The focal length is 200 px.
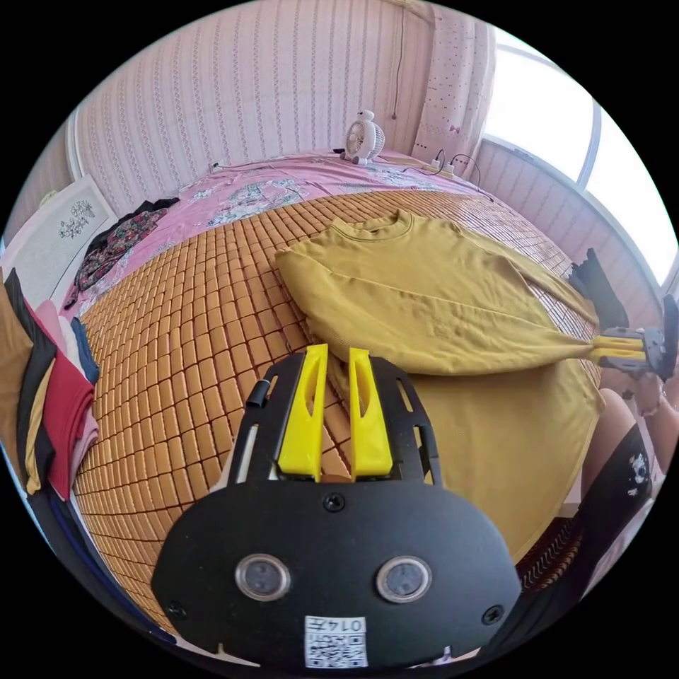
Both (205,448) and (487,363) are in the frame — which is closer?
(205,448)

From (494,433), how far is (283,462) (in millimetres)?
268

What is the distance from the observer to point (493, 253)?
373mm

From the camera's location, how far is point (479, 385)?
230 mm

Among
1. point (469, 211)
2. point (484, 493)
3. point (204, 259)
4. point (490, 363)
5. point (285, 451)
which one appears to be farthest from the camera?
point (469, 211)

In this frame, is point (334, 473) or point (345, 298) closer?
point (334, 473)

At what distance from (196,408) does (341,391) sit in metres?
0.19

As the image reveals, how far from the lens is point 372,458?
0.207 ft

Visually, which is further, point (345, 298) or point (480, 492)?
point (345, 298)

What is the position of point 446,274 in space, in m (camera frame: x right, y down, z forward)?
(0.204, -0.138, 0.338)

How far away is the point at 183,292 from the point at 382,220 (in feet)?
1.52

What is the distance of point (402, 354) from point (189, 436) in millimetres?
289

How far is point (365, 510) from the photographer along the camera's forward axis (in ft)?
0.14

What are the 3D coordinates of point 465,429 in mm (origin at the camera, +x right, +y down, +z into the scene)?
(152, 101, 202)

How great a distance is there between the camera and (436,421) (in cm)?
20.8

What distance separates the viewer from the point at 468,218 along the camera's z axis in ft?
1.73

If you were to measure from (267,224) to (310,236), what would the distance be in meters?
0.15

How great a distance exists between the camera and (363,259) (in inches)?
13.46

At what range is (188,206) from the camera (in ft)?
1.93

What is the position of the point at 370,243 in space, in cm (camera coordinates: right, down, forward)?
(6.0, -20.5, 36.6)

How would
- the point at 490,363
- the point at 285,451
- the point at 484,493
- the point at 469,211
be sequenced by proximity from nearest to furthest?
1. the point at 285,451
2. the point at 484,493
3. the point at 490,363
4. the point at 469,211

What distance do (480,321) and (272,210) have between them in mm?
595

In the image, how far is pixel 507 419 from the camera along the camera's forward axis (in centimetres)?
20.5
